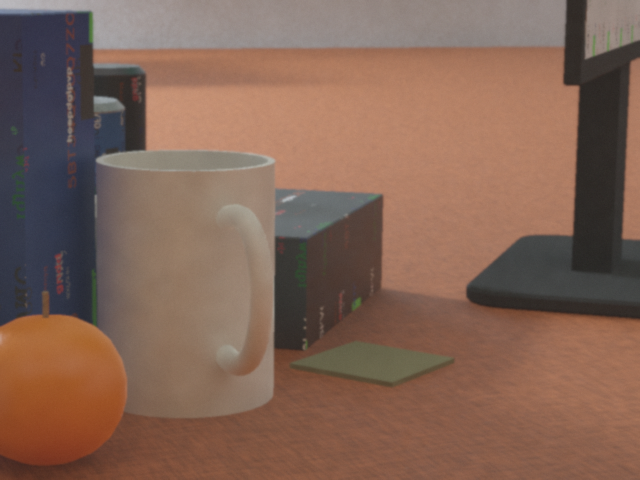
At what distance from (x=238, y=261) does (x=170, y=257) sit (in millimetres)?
30

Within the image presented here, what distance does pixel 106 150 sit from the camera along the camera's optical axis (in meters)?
0.83

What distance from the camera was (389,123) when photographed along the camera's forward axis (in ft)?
6.63

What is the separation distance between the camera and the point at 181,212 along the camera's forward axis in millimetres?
664

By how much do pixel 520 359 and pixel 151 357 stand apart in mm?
209

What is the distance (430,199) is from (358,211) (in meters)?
0.46

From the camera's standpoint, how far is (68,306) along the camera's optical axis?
694mm

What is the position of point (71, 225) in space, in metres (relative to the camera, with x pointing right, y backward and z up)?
(-0.110, -0.692, 0.006)

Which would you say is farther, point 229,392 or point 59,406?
point 229,392

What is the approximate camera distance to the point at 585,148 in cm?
96.1

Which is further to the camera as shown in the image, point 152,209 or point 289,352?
point 289,352

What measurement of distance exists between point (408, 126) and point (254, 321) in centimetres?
135.7

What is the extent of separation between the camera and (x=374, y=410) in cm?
69.5

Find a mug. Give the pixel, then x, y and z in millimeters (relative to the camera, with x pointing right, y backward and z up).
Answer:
(188,278), at (-56, -669, -17)

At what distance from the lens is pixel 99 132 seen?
2.705 ft

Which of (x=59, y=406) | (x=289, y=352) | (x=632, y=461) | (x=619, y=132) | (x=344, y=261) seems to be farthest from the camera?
(x=619, y=132)

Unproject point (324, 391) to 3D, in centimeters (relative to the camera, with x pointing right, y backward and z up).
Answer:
(0.2, -72.6, -7.1)

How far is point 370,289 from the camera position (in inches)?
36.82
